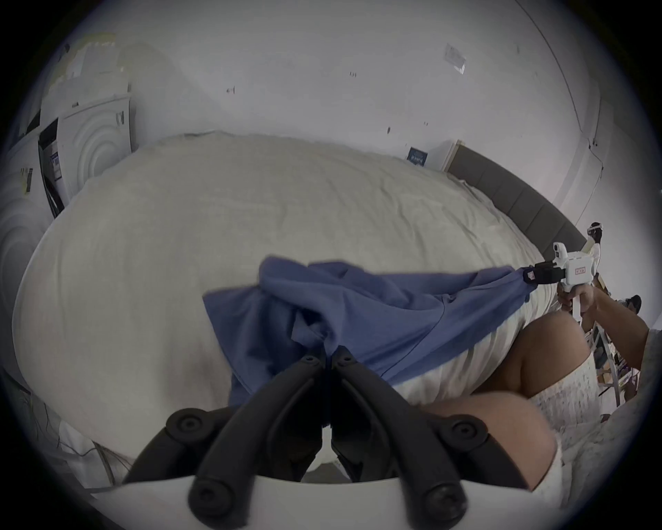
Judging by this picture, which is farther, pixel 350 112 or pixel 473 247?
pixel 350 112

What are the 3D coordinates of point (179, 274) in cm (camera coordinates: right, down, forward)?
(-18.6, 1.1, 19.2)

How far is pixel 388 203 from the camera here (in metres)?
0.47

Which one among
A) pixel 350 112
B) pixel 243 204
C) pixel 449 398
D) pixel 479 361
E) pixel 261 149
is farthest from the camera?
pixel 350 112

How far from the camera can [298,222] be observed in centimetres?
31.7

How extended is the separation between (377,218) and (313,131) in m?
0.89

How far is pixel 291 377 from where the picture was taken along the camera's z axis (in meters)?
0.07

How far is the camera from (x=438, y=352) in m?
0.20

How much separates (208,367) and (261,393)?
0.12 m

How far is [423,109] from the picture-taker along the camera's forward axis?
3.102 feet

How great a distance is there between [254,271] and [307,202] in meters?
0.20

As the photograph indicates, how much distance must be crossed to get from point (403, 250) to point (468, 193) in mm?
994

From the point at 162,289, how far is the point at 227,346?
0.11 metres

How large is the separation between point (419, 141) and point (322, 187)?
1.18 m

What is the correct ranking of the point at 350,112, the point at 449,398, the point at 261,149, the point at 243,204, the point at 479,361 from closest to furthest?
the point at 449,398 → the point at 479,361 → the point at 243,204 → the point at 261,149 → the point at 350,112

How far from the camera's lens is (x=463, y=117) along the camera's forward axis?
0.99 metres

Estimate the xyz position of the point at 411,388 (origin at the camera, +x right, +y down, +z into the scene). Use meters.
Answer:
(0.091, 0.139, 0.182)

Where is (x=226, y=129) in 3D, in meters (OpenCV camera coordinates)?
(-0.576, -0.741, 0.798)

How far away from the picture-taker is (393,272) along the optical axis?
0.952ft

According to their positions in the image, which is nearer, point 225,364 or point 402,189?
point 225,364

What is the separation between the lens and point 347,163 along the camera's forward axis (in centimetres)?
65.0

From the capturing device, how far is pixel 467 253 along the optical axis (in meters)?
0.42

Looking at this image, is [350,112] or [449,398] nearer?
[449,398]
